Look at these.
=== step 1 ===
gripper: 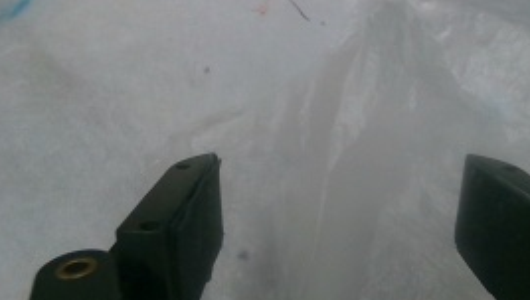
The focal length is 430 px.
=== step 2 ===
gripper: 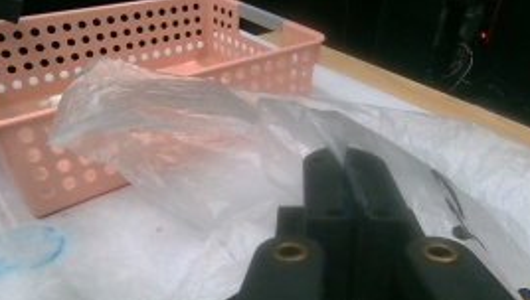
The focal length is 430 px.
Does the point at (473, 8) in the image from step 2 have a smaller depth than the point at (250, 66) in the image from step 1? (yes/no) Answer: No.
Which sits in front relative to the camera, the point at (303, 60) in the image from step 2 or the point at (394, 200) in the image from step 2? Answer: The point at (394, 200) in the image from step 2.
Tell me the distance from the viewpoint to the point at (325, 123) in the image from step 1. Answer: ~139 mm.
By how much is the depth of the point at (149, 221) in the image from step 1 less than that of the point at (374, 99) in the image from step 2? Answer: 419 mm.
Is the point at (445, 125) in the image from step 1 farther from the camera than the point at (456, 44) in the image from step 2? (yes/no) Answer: No.
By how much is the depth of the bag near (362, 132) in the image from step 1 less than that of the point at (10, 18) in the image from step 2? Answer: 260 mm.
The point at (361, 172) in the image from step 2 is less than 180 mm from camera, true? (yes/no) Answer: Yes.
